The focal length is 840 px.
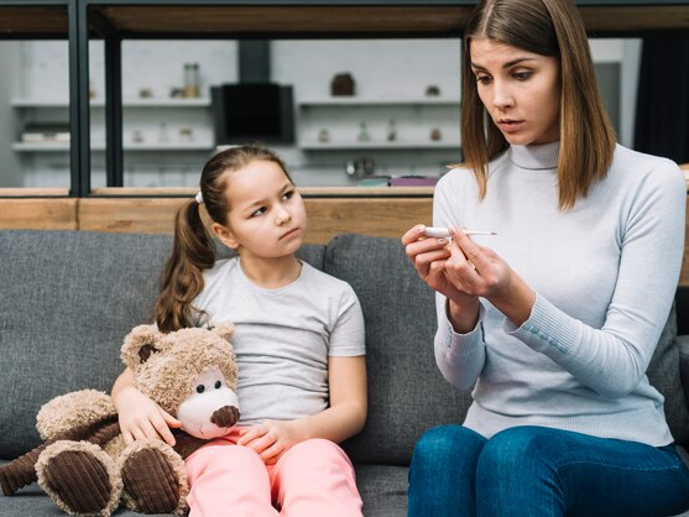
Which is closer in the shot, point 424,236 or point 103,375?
point 424,236

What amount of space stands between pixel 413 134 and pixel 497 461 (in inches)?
208

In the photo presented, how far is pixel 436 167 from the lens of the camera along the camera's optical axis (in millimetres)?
6183

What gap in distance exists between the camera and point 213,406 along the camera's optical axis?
1404mm

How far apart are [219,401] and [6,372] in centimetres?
47

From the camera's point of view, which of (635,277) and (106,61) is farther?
(106,61)

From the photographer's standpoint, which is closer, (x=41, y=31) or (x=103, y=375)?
(x=103, y=375)

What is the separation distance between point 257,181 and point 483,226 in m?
0.43

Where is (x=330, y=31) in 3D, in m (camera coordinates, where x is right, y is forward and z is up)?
(-0.03, 2.15, 0.58)

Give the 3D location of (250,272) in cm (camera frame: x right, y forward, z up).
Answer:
(-19, 165, -3)

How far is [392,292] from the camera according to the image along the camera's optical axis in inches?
67.0

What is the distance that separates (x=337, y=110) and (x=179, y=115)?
1177mm

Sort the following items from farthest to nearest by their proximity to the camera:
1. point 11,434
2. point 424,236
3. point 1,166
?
1. point 1,166
2. point 11,434
3. point 424,236

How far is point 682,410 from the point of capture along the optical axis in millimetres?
1605

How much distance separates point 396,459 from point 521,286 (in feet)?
2.04

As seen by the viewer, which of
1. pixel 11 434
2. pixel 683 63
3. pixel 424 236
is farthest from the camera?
pixel 683 63

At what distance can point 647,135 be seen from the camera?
207 inches

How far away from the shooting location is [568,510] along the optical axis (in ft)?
3.71

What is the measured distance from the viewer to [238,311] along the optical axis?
159cm

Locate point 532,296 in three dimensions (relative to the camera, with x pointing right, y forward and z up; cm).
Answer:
(26, 114, -5)

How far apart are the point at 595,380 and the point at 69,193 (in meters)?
1.28

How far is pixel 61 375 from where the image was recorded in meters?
1.60

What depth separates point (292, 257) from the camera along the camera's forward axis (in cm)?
165
